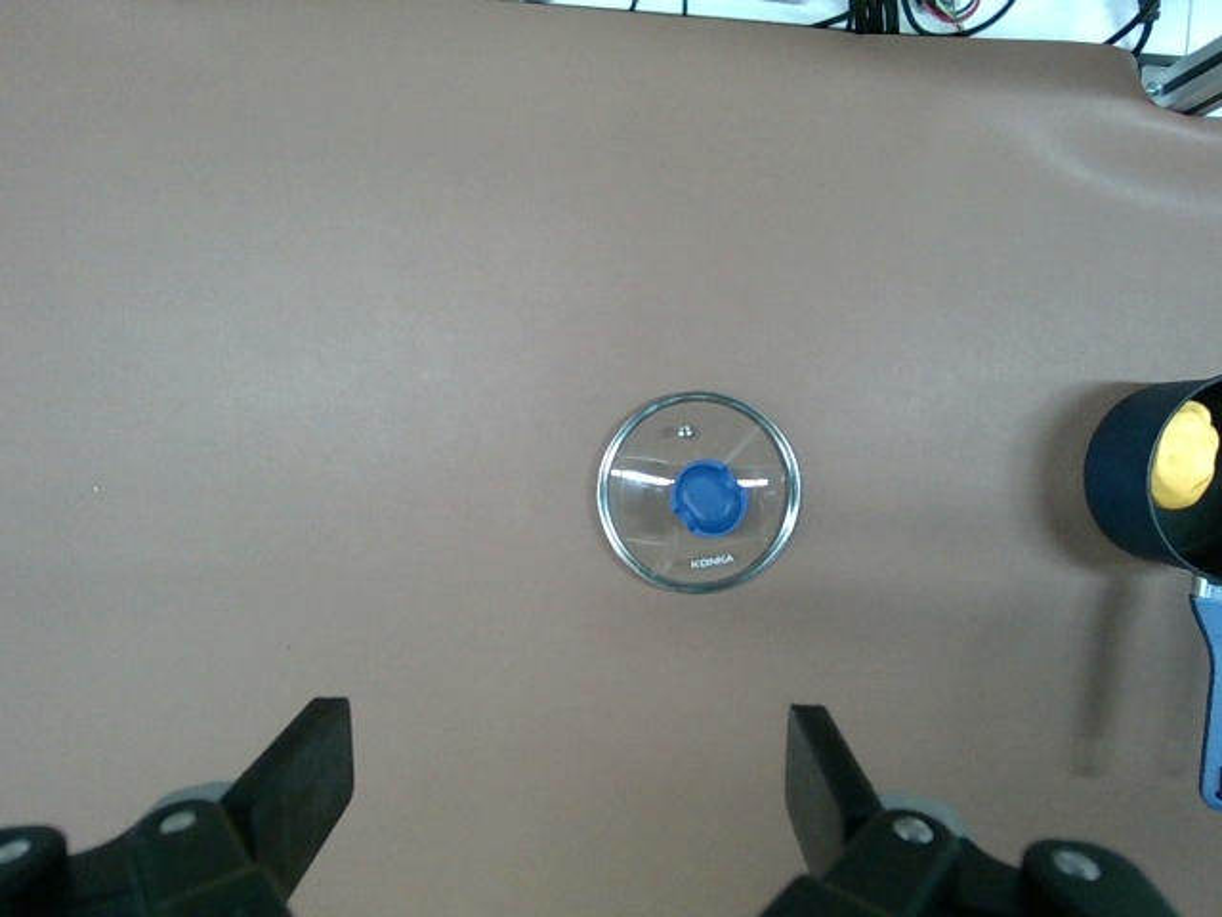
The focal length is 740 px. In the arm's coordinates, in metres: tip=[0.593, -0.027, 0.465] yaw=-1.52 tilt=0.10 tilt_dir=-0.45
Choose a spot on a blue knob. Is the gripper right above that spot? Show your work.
Blue knob: at (711, 501)
Spot straight below the gripper: (580, 538)
Gap right in the picture ≈ 0.103 m
Gap up in the picture ≈ 0.032 m
Picture right, in the arm's axes = (cos(yaw), sin(yaw)) = (cos(-1.52), sin(-1.52)) = (0.051, -0.999)
Picture up, in the arm's axes = (-sin(yaw), cos(yaw)) = (0.999, 0.051)
Move = gap right * picture right + gap up * picture up = 0.103 * (0.051, -0.999) + 0.032 * (0.999, 0.051) = (0.037, -0.101) m
New position = tip + move = (0.593, -0.027) + (0.037, -0.101) = (0.630, -0.128) m
Length of the move = sqrt(0.037^2 + (-0.101)^2) = 0.108 m
Lined up (within 0.02 m)? 0.108 >= 0.02, so no
